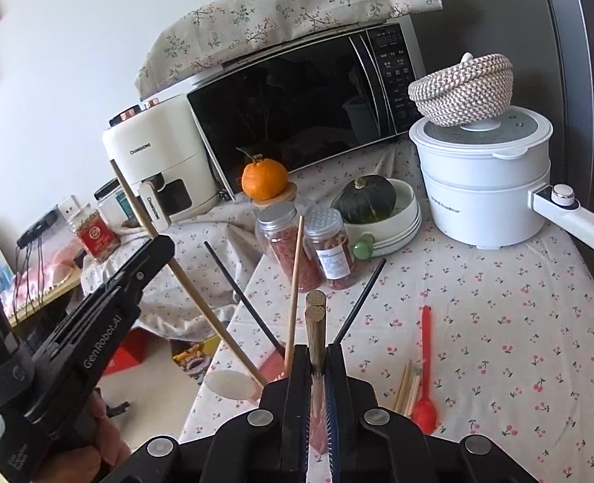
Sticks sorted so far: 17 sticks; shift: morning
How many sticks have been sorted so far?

So far, 17 sticks have been sorted.

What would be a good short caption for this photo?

Gripper handling sticks on a kitchen table

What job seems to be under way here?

The gripper seems to be picking up or sorting chopstick-like sticks.

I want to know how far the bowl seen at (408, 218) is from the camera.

Estimated at 19.8 inches.

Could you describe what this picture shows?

A black gripper holds wooden sticks over a table with a floral cloth, where a microwave, a white electric pot, jars and other kitchen items are set out.

